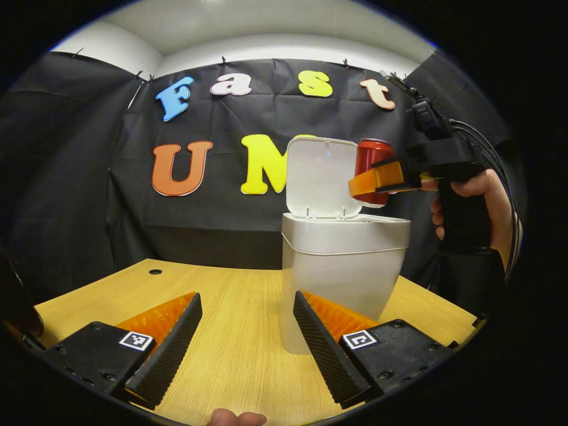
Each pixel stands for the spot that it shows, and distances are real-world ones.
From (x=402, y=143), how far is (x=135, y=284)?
126.6cm

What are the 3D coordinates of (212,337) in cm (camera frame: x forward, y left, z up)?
(27.3, 12.5, -27.8)

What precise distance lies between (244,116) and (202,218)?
52.8 cm

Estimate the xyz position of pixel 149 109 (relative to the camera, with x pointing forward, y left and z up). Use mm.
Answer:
(634, 641, 619)

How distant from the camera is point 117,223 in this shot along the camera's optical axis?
1.966 ft

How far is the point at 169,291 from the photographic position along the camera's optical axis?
416 mm

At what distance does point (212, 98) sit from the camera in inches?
27.27

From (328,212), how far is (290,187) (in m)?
0.103

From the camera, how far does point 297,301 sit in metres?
0.144

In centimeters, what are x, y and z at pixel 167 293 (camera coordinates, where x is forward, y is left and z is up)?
(40.1, 30.9, -25.6)

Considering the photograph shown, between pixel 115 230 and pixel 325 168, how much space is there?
88.4 centimetres

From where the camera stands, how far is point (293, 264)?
0.786 feet

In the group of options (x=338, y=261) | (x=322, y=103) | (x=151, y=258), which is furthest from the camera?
(x=322, y=103)

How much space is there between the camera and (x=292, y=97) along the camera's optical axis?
73.7cm

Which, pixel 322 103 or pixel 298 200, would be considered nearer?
pixel 298 200

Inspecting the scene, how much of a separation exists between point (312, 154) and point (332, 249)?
0.818ft

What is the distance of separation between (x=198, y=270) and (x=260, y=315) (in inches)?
13.31

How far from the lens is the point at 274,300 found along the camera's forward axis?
1.497 feet

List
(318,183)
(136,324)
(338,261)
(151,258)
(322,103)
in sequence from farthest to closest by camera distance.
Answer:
(322,103) → (151,258) → (318,183) → (338,261) → (136,324)

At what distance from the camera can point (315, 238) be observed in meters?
0.218

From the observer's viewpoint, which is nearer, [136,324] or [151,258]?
[136,324]

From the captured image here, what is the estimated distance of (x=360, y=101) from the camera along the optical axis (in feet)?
2.464

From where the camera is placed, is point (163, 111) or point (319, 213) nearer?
point (319, 213)
